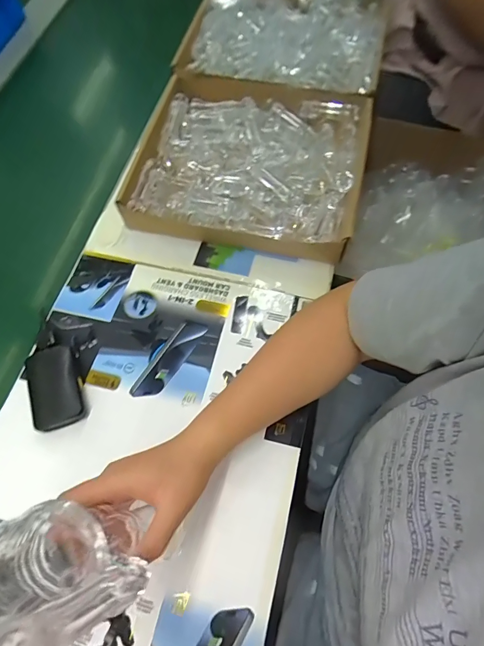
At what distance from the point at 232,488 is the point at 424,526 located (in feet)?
0.610

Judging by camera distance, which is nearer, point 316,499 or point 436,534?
point 436,534

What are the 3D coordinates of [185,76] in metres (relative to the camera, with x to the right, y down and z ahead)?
(-0.091, -0.398, 0.627)

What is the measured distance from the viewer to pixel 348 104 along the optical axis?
0.568m

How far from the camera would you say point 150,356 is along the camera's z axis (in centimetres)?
46.6

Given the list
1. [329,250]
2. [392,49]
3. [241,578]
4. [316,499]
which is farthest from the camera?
[392,49]

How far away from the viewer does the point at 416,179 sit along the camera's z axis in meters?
0.751

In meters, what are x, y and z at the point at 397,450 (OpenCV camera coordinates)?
(0.131, 0.107, 0.326)

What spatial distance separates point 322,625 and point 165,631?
212 millimetres

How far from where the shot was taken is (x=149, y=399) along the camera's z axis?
1.457ft

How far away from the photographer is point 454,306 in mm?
286

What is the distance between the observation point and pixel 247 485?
400 mm

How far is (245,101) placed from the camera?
0.572 m

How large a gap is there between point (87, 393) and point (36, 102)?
0.982m

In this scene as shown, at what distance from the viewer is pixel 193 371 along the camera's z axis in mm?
455

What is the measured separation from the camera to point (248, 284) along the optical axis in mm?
505

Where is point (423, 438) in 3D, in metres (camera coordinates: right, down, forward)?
(0.143, 0.091, 0.305)

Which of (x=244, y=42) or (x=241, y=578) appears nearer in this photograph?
(x=241, y=578)

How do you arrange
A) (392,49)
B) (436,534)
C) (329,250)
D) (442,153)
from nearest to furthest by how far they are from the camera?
(436,534) → (329,250) → (392,49) → (442,153)

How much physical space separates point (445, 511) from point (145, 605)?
0.913ft

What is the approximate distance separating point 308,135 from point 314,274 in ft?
0.718

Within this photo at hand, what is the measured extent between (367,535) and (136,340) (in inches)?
12.49

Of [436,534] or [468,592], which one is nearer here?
[468,592]
